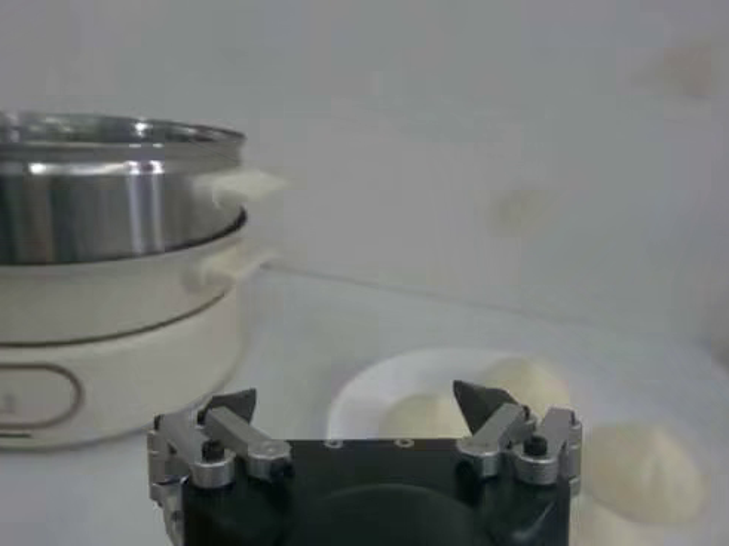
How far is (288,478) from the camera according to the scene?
0.471ft

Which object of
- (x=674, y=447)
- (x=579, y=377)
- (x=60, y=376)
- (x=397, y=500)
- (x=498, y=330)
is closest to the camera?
(x=397, y=500)

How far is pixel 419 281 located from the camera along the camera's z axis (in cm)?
70.4

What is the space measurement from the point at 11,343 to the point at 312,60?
0.513 metres

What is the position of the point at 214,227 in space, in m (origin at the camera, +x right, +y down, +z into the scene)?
(-0.116, -0.035, 0.371)

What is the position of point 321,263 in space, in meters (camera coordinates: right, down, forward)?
(-0.065, -0.014, 0.732)

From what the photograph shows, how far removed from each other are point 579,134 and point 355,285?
346 mm

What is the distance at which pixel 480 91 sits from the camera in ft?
2.014

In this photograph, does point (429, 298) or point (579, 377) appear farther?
point (429, 298)

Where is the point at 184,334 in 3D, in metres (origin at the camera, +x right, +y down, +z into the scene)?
(-0.139, 0.048, 0.370)

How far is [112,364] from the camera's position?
1.099ft

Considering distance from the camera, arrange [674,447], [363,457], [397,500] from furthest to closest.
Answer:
[674,447] → [363,457] → [397,500]

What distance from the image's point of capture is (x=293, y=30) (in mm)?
654

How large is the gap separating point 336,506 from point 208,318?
0.287 metres

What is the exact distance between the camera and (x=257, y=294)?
647mm

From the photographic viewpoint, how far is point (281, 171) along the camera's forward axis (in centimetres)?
70.9

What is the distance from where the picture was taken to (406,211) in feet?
2.233

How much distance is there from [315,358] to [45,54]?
2.185 feet

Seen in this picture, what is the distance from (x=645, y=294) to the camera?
64.0cm

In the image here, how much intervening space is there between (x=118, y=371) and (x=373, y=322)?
0.324 m

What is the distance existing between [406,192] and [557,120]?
202 mm

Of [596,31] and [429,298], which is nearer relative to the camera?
[596,31]

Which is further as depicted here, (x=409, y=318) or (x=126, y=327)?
(x=409, y=318)
